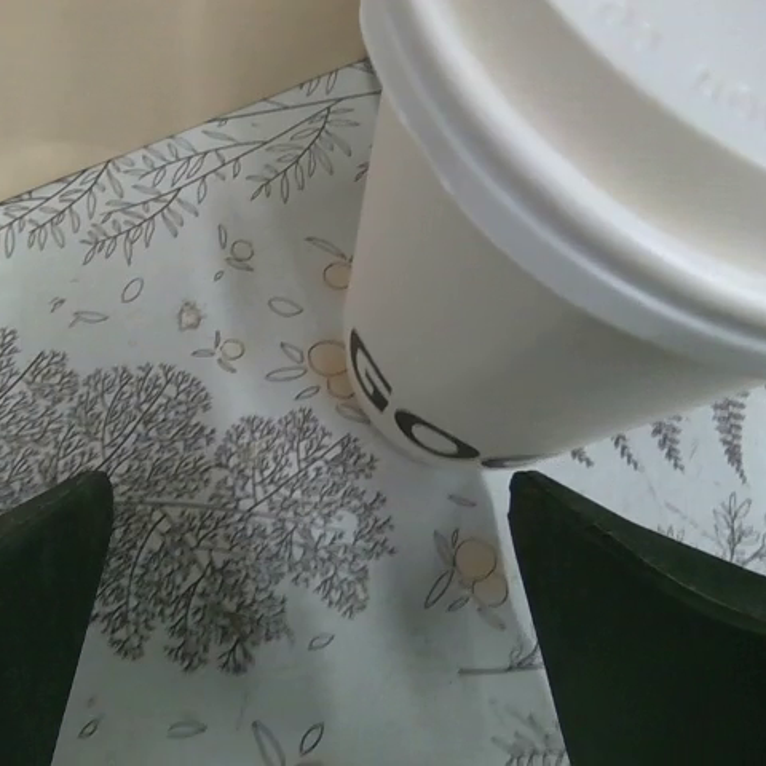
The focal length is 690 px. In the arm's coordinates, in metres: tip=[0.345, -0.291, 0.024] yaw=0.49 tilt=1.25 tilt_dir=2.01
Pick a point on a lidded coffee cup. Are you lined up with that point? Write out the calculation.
Lidded coffee cup: at (473, 319)
Spot straight below the gripper: (303, 490)
Offset right in the picture ≈ 0.013 m
Offset up in the picture ≈ 0.007 m
Picture right, in the arm's axes = (cos(yaw), sin(yaw)) = (cos(0.49), sin(0.49)) = (0.882, 0.471)
Picture up, in the arm's axes = (-sin(yaw), cos(yaw)) = (-0.471, 0.882)
Move = offset right × picture right + offset up × picture up = 0.013 × (0.882, 0.471) + 0.007 × (-0.471, 0.882) = (0.008, 0.012) m
Goal = tip + move = (0.345, -0.291) + (0.008, 0.012) = (0.353, -0.279) m
Length of the move = √(0.008² + 0.012²) = 0.014 m
Lined up (within 0.02 m)? 0.014 < 0.02, so yes
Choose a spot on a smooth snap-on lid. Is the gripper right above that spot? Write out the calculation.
Smooth snap-on lid: at (760, 144)
Spot straight below the gripper: (303, 490)
Offset right in the picture ≈ 0.022 m
Offset up in the picture ≈ 0.004 m
Picture right, in the arm's axes = (cos(yaw), sin(yaw)) = (cos(0.49), sin(0.49)) = (0.882, 0.471)
Picture up, in the arm's axes = (-sin(yaw), cos(yaw)) = (-0.471, 0.882)
Move = offset right × picture right + offset up × picture up = 0.022 × (0.882, 0.471) + 0.004 × (-0.471, 0.882) = (0.018, 0.014) m
Goal = tip + move = (0.345, -0.291) + (0.018, 0.014) = (0.363, -0.277) m
Length of the move = √(0.018² + 0.014²) = 0.023 m
Lined up (within 0.02 m)? 0.023 ≥ 0.02, so no
